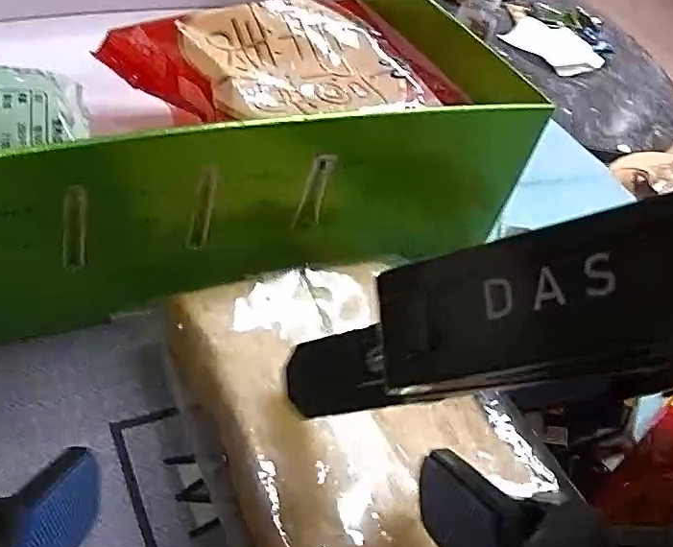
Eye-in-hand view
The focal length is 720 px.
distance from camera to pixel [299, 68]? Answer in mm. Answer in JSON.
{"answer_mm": 248}
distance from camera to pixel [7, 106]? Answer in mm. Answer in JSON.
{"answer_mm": 188}
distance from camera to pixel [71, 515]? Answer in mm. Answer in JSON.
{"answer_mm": 110}
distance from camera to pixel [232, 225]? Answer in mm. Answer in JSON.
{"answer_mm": 201}
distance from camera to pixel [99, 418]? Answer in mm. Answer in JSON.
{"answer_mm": 184}
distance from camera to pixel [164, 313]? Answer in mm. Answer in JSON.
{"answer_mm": 210}
